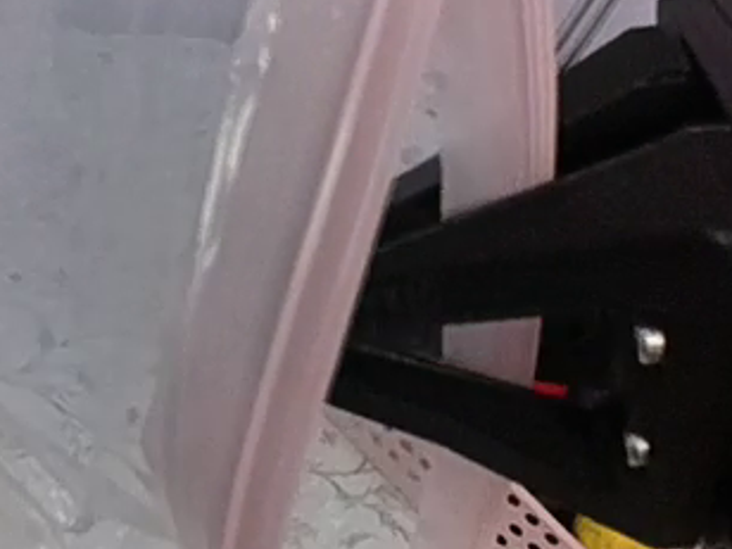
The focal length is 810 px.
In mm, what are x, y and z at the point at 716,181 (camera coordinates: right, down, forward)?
(43, -10, 92)

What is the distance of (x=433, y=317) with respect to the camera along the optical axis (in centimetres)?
11.5

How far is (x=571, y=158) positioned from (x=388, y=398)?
4.7 cm

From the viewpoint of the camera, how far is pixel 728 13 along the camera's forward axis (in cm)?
12.4

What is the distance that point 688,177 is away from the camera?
9.5cm

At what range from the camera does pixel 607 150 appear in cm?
11.8

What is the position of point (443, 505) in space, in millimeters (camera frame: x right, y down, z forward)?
(17, 48, 164)

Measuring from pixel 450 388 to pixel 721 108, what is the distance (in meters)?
0.060

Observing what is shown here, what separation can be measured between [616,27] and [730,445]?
826 millimetres

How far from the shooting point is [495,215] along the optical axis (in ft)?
0.357

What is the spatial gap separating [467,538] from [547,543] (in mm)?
269

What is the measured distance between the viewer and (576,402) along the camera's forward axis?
0.130m

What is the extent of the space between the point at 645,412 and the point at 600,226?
0.098ft

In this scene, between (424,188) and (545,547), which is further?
(545,547)

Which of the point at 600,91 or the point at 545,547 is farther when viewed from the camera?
the point at 545,547

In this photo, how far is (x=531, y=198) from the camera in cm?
10.7

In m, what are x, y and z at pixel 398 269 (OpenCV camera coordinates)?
(0.004, -0.001, 0.113)

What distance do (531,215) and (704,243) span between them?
0.024 meters

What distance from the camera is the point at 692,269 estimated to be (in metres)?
0.092

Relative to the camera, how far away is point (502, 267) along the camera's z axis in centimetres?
10.4
